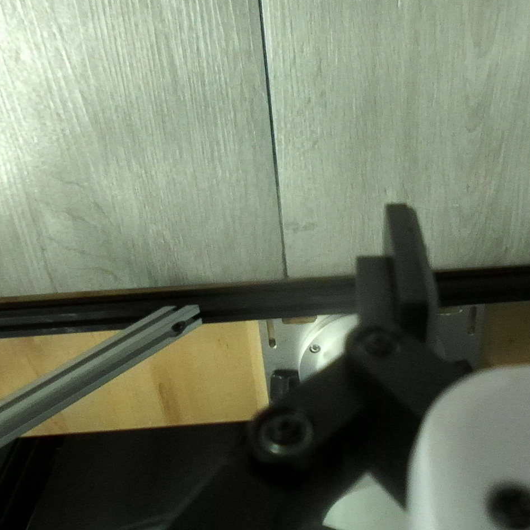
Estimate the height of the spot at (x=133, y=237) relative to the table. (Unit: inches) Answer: 0.0 inches
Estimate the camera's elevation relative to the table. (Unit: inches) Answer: 15.3 inches
